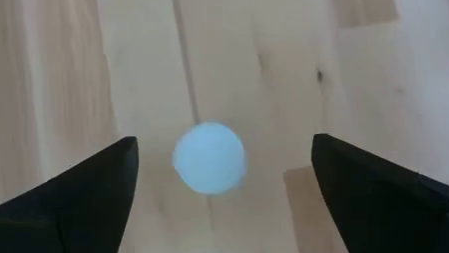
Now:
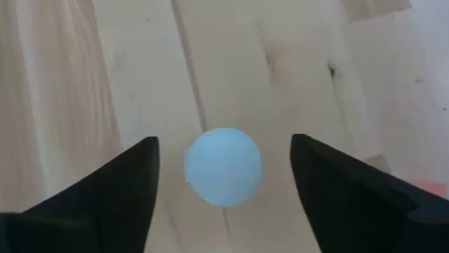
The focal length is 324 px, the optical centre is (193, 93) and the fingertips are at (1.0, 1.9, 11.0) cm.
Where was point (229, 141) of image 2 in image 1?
[217, 135]
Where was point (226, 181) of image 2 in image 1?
[213, 172]
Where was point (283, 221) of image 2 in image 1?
[264, 210]
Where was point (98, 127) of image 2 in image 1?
[95, 115]
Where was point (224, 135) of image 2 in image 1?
[213, 129]
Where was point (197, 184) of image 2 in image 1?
[185, 173]
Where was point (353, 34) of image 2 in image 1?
[343, 41]
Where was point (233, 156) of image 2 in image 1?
[221, 149]
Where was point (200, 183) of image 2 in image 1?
[188, 172]
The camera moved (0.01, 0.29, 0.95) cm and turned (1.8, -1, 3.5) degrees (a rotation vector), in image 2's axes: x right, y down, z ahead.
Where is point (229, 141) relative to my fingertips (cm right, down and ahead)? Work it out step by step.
Same point in image 1: (217, 135)
Lens distortion: small
With the camera's turn undone = (217, 135) rotated by (-1.8, 1, -3.5) degrees = (226, 144)
Parallax in x = 226 − 229 = -3 px, too small to triangulate
Estimated depth ≈ 11.0 cm
Right of the camera = (x − centre x) × depth / focal length = (229 − 193) × 11.0 / 324 = 1.2 cm
Down from the camera = (y − centre y) × depth / focal length = (141 − 93) × 11.0 / 324 = 1.6 cm
Offset = (right, down, depth) − fingertips = (1.2, 1.6, 11.0) − (1.0, 1.9, 11.0) = (0.2, -0.3, 0.0) cm
Would the fingertips close on that exact spot? yes
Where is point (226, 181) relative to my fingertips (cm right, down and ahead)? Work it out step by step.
Same point in image 1: (213, 172)
Lens distortion: small
With the camera's turn undone = (213, 172) rotated by (-1.8, 1, -3.5) degrees = (224, 181)
Parallax in x = 224 − 226 = -2 px, too small to triangulate
Estimated depth ≈ 10.8 cm
Right of the camera = (x − centre x) × depth / focal length = (226 − 193) × 10.8 / 324 = 1.1 cm
Down from the camera = (y − centre y) × depth / focal length = (181 − 93) × 10.8 / 324 = 2.9 cm
Offset = (right, down, depth) − fingertips = (1.1, 2.9, 10.8) − (1.0, 1.9, 11.0) = (0.1, 1.0, -0.2) cm
Would the fingertips close on that exact spot? yes
